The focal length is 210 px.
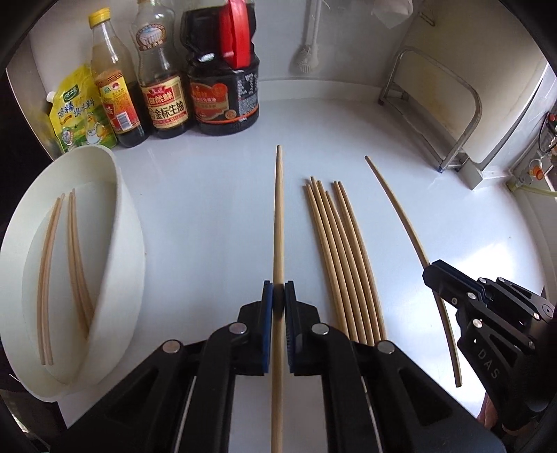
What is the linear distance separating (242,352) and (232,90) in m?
0.27

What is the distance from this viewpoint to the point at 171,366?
5.6cm

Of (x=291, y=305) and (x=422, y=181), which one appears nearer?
(x=291, y=305)

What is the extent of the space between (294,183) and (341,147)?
0.11m

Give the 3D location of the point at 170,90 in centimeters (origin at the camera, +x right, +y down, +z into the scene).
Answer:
(-14.4, -19.1, 21.0)

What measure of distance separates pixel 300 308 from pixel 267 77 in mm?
379

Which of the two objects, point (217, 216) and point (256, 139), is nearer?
point (217, 216)

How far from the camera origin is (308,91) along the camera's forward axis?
33.8 cm

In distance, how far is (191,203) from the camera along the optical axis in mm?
227

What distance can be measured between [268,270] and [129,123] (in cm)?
29.5

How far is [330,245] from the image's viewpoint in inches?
8.26

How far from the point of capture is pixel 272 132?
0.29m

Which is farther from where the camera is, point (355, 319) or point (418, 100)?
point (418, 100)

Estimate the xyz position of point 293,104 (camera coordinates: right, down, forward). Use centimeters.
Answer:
(2.8, -23.4, 33.6)

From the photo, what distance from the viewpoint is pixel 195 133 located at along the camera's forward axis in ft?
0.94

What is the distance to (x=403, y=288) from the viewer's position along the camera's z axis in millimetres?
195

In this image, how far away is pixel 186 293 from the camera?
182mm
